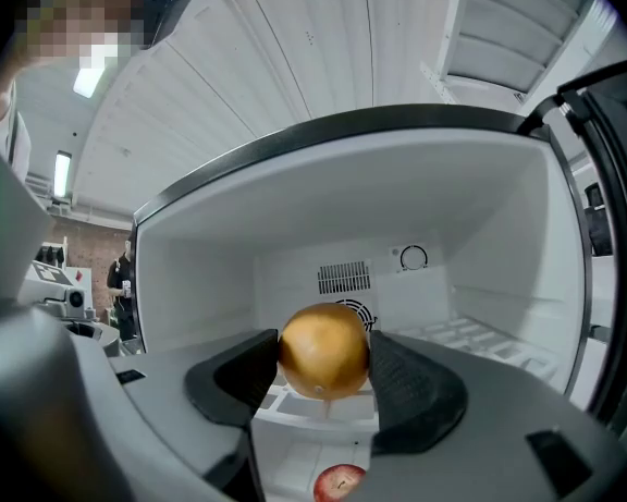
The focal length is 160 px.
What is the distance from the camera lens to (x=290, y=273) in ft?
0.978

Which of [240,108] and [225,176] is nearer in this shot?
[225,176]

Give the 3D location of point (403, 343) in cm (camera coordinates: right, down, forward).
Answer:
(4.2, 4.4, 6.5)

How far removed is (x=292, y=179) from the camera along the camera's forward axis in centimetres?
9.4

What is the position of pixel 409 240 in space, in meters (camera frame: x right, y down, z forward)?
(0.155, -0.017, 0.239)

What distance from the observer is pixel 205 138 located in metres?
1.597

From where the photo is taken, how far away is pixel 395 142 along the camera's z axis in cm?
6.8

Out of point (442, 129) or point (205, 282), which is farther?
point (205, 282)

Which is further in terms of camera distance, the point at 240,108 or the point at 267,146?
the point at 240,108

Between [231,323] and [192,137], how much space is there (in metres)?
2.359

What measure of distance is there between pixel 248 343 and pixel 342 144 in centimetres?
11.3

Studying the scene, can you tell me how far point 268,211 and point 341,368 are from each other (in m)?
0.125

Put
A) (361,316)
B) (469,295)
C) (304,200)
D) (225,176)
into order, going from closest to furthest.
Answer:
(225,176), (304,200), (469,295), (361,316)

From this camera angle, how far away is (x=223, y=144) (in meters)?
1.781

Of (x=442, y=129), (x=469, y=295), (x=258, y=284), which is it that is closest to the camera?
(x=442, y=129)

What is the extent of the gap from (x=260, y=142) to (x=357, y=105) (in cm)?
209.4

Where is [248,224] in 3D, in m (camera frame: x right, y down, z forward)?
(-0.064, -0.026, 0.158)

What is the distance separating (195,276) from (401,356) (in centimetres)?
23.9

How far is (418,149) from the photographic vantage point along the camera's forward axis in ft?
0.227

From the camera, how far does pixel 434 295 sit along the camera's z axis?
21.8 cm

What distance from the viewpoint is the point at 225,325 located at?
23.9cm

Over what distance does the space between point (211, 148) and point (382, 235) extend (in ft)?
8.240

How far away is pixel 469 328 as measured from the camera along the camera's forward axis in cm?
13.8
